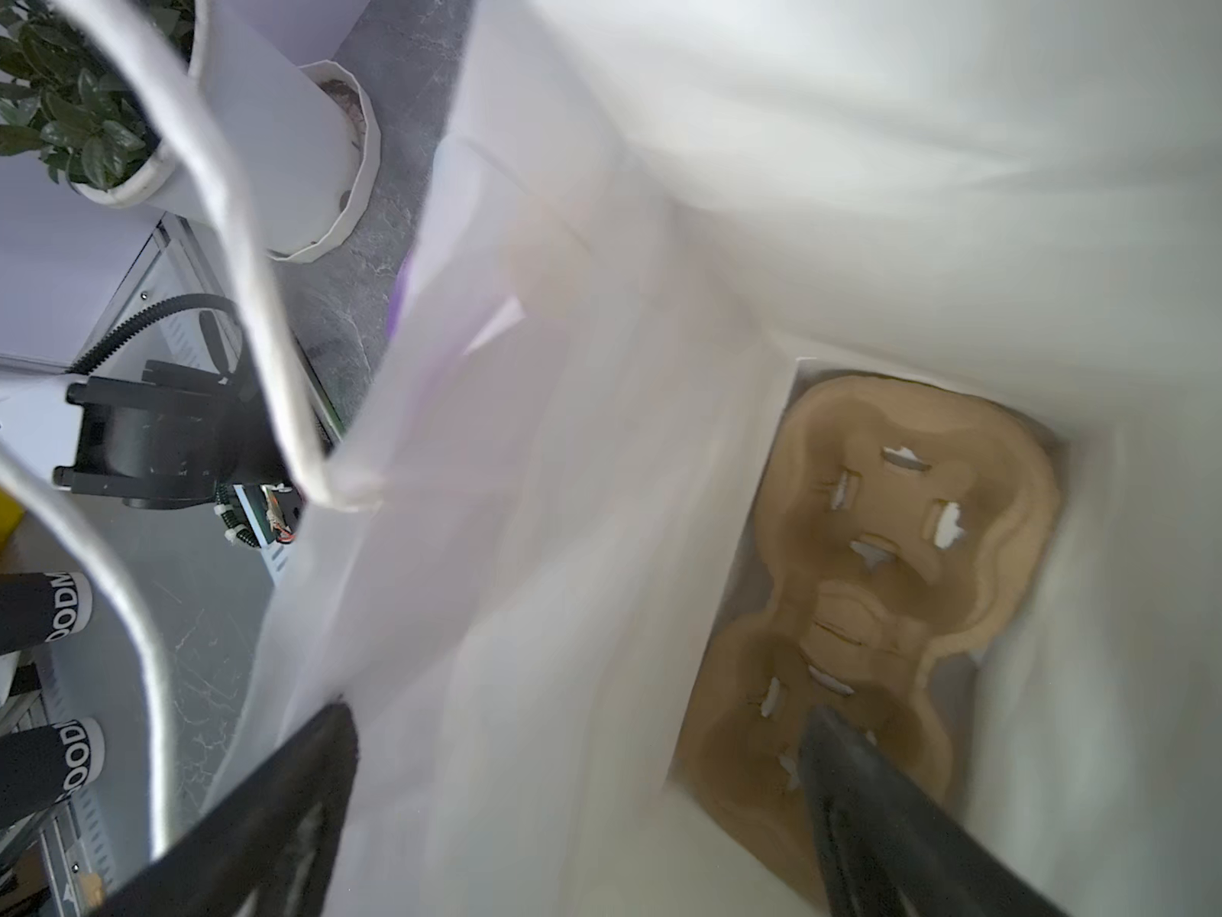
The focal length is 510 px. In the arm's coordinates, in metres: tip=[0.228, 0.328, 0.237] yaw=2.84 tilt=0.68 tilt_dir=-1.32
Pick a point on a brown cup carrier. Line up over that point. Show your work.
Brown cup carrier: at (910, 494)
Going straight down, the gripper lands at: (721, 568)
Offset right in the picture ≈ 0.080 m
Offset up in the picture ≈ 0.040 m
Picture right, in the arm's axes = (cos(yaw), sin(yaw)) = (cos(2.84), sin(2.84)) = (-0.955, 0.297)
Picture up, in the arm's axes = (-sin(yaw), cos(yaw)) = (-0.297, -0.955)
Move = offset right × picture right + offset up × picture up = 0.080 × (-0.955, 0.297) + 0.040 × (-0.297, -0.955) = (-0.088, -0.014) m
Goal = tip + move = (0.228, 0.328) + (-0.088, -0.014) = (0.140, 0.314) m
Distance to move = √((-0.088)² + (-0.014)²) = 0.089 m
Already lined up (within 0.02 m)? 0.089 ≥ 0.02, so no
